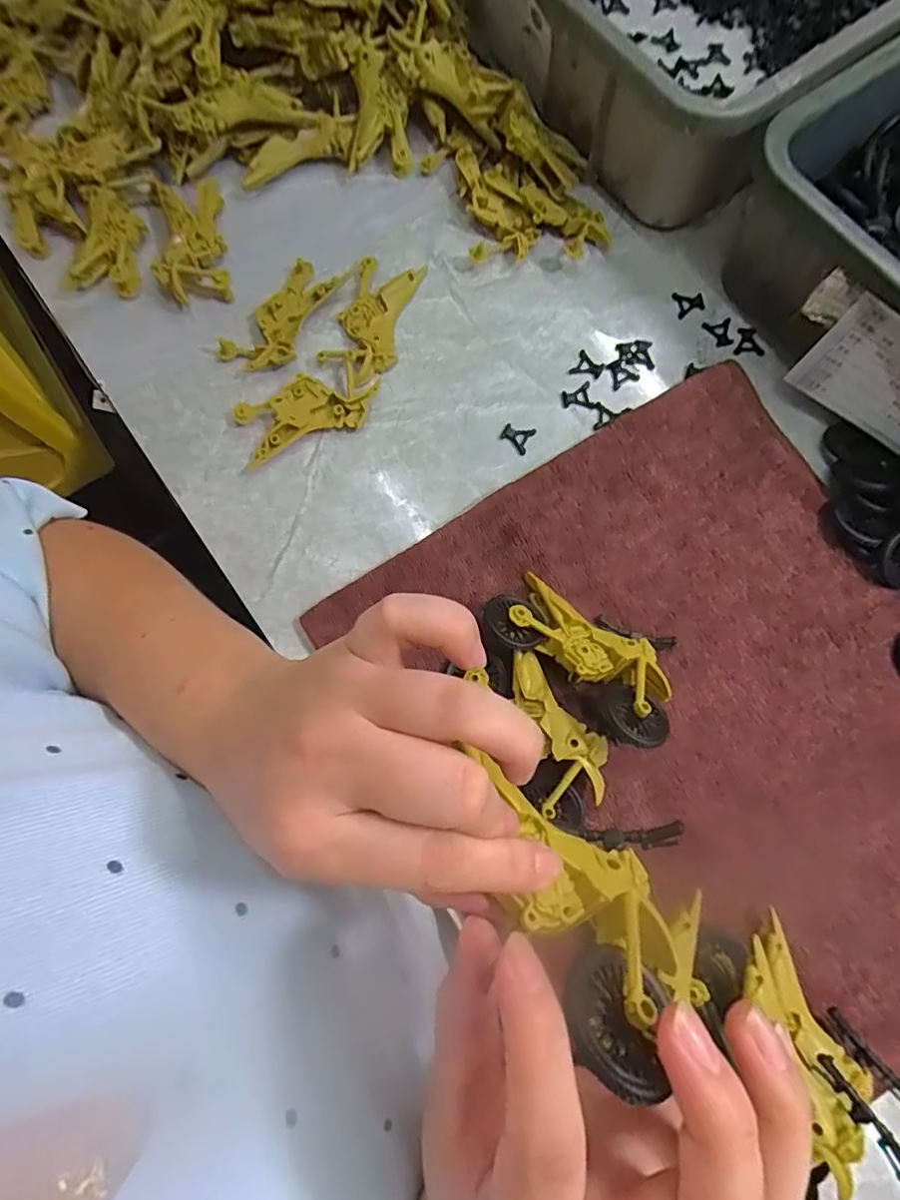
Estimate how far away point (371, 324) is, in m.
0.409
